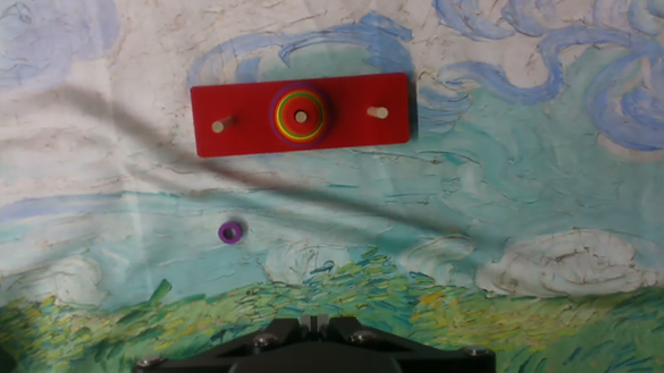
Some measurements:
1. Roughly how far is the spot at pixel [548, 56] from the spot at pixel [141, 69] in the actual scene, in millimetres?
343
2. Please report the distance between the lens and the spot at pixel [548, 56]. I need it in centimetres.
44.3
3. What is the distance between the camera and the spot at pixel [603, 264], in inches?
18.6
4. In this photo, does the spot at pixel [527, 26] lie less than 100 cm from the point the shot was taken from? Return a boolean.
true
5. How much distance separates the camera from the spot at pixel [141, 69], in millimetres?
421
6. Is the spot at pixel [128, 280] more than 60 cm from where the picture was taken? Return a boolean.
false
